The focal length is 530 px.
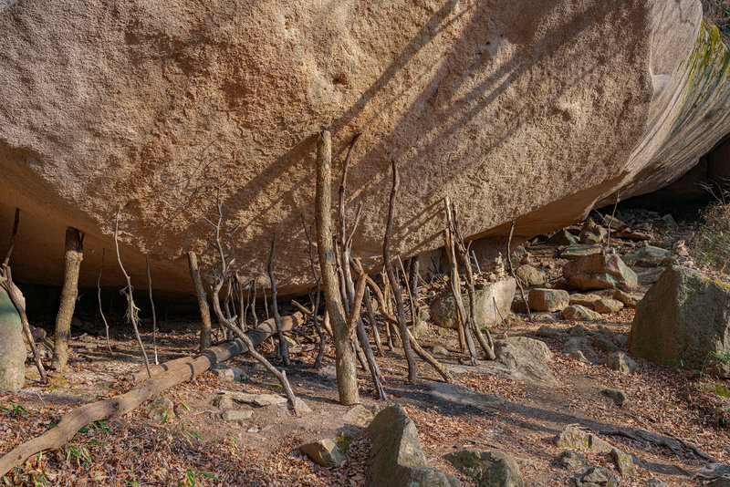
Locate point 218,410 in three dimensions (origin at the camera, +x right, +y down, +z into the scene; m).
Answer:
(-1.07, 1.22, 3.85)

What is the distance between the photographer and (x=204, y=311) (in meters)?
5.40

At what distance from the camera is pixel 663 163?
9.52 m

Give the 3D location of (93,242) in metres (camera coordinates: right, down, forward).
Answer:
(-2.77, -0.01, 5.40)

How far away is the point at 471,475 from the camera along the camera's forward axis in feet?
10.3

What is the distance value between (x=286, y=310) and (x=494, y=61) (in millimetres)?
4919

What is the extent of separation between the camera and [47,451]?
2.93 meters

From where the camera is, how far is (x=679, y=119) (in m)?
8.09

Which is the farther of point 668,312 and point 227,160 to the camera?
point 668,312

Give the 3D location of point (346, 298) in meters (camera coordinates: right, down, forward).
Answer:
(-0.16, 0.47, 4.49)

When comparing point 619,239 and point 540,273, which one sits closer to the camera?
point 540,273

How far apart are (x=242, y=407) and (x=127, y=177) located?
2.07 metres

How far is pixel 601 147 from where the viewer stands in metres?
6.51

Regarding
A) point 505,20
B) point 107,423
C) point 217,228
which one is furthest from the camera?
point 505,20

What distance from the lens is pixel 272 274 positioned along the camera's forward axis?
533 cm

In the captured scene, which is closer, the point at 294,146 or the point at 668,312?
the point at 294,146

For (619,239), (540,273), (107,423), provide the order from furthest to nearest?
(619,239)
(540,273)
(107,423)

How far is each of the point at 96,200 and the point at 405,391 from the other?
3.12 meters

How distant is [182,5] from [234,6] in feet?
1.17

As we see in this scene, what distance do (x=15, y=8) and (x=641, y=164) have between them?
24.8 ft

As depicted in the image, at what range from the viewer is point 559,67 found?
547cm

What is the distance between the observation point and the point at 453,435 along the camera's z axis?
3920mm

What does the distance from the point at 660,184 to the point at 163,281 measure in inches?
408
